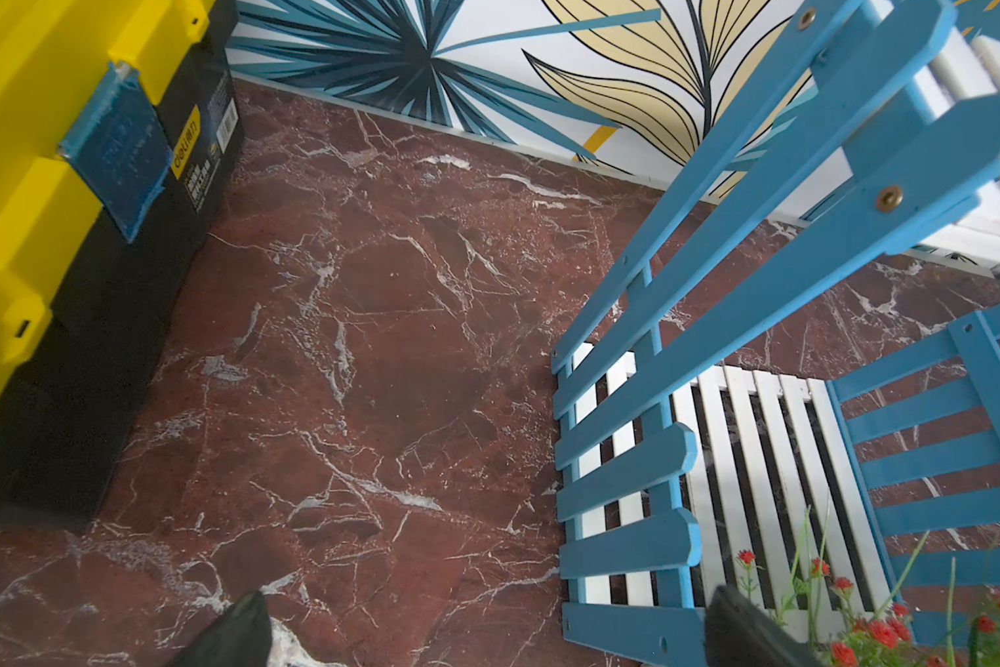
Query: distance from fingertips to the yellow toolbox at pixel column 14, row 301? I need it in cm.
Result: 22.2 centimetres.
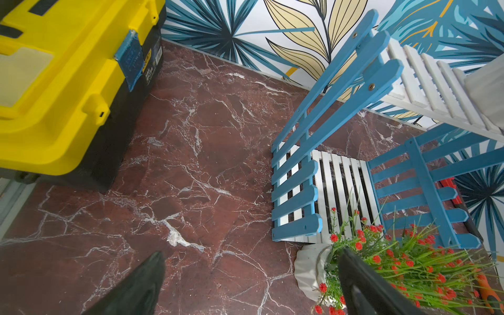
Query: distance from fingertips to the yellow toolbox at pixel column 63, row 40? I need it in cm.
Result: 29.0 centimetres.
